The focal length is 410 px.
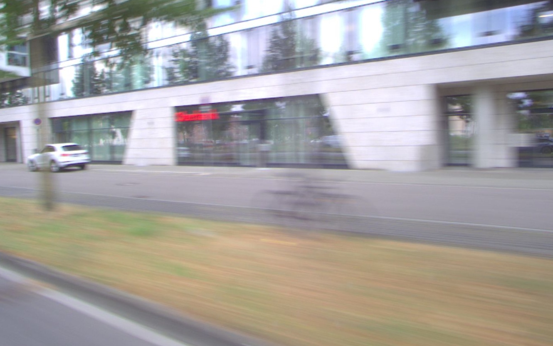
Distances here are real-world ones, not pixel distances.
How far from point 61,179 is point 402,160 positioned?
50.8ft

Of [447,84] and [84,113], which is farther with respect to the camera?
[84,113]

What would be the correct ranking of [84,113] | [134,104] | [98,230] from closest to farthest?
[98,230], [134,104], [84,113]

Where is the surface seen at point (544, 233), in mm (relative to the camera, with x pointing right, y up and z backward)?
(4235, -909, -6484)

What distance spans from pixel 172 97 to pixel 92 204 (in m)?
14.9

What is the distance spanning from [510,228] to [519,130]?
15.7m

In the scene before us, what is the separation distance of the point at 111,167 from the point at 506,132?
21674 millimetres

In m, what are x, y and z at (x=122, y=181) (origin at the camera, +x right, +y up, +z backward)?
(-6.36, -0.34, -16.96)

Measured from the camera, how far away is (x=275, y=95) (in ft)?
67.7

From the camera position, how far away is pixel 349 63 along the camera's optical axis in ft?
61.0

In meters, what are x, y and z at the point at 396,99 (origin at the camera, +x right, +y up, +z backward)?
(5.14, 3.03, -17.31)

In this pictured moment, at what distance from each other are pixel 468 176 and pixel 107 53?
12.4 m

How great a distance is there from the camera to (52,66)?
1272 inches

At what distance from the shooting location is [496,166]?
1738cm

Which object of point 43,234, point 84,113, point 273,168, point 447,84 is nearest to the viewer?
point 43,234

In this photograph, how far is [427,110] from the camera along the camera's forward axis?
16.7m

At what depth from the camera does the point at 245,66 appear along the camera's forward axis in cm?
2179

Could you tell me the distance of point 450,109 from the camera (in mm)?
20265

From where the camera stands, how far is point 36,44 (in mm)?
8194

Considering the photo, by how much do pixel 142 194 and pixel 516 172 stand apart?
13.7m

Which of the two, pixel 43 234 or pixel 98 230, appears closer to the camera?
pixel 43 234

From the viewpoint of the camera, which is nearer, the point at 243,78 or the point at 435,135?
the point at 435,135

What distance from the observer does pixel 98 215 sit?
776 cm
